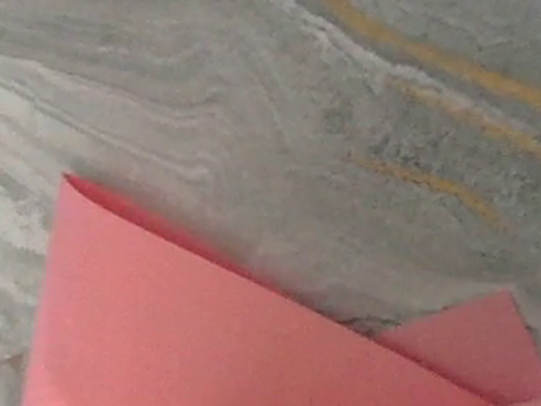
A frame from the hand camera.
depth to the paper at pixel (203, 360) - 10 cm.
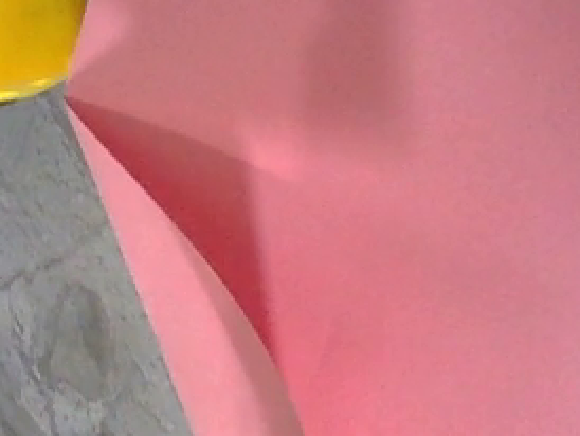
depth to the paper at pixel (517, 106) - 11 cm.
